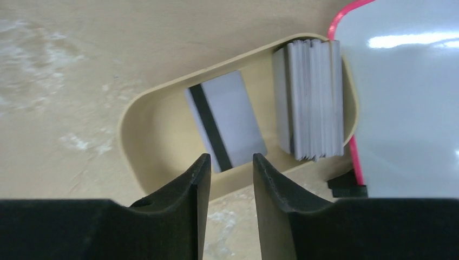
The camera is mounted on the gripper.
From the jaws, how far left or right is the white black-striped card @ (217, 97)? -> 0.5 in left, more or less.
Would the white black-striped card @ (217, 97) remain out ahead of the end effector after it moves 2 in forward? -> yes
